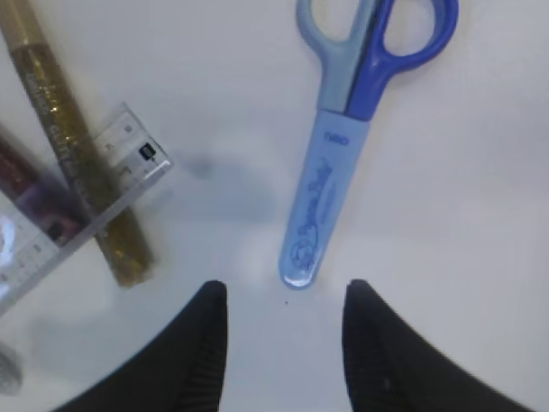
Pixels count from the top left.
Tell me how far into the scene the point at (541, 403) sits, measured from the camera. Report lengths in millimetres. 173 millimetres
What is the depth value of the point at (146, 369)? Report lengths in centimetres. 7.8 centimetres
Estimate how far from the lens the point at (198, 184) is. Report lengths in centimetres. 17.6 centimetres
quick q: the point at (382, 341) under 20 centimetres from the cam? Yes
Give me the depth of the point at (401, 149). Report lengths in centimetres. 16.3 centimetres
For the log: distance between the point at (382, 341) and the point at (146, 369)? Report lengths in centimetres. 4.4 centimetres
